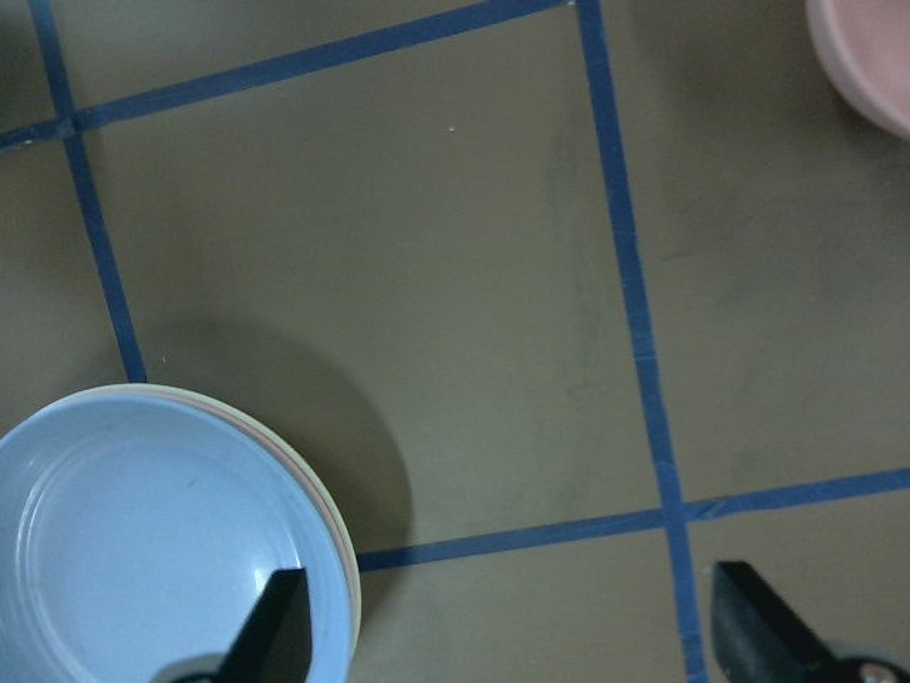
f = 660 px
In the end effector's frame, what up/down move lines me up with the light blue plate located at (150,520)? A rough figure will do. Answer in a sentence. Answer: Shift 52 mm down.
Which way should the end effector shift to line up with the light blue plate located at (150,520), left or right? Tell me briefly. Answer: Left for the light blue plate.
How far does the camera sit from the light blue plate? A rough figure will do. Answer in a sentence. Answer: The light blue plate sits about 334 mm away.
